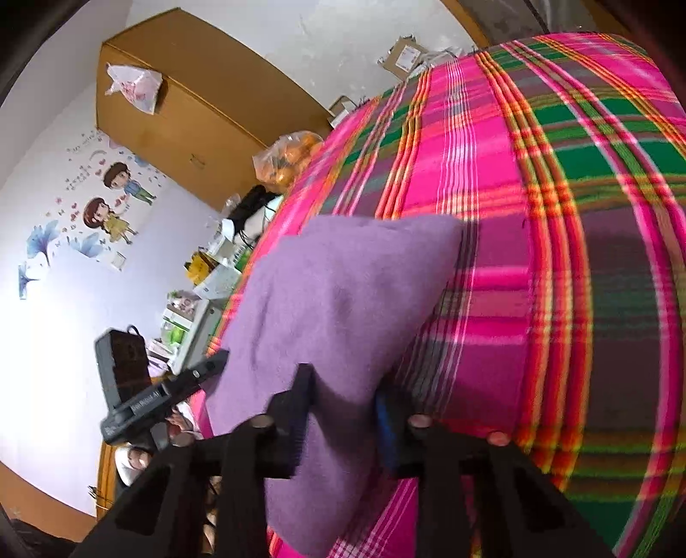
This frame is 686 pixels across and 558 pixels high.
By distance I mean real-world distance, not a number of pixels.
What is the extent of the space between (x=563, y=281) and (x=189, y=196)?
1.937 metres

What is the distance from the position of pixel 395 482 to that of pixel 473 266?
0.117 meters

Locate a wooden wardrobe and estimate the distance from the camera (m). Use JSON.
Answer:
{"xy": [193, 116], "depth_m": 0.862}

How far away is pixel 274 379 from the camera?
0.486 ft

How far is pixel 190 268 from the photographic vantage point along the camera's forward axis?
4.277 feet

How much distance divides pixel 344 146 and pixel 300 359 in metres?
0.405

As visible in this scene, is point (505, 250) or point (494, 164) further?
point (494, 164)

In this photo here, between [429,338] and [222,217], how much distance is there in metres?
1.109

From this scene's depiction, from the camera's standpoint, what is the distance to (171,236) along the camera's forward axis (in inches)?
55.92

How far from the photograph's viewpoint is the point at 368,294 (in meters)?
0.124

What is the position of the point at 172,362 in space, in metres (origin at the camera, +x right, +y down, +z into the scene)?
(-0.854, 0.309, 1.123)

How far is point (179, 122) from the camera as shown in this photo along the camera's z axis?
89.7 cm

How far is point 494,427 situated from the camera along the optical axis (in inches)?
3.31

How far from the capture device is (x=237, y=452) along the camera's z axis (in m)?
0.063

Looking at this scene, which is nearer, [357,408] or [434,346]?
[357,408]

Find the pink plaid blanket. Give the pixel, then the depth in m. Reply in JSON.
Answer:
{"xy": [558, 215], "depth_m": 0.098}

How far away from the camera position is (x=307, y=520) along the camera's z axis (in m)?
0.095

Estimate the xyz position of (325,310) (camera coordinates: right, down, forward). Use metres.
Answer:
(-0.007, 0.004, 0.130)

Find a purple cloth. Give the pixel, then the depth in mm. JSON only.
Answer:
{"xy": [335, 292], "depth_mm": 133}
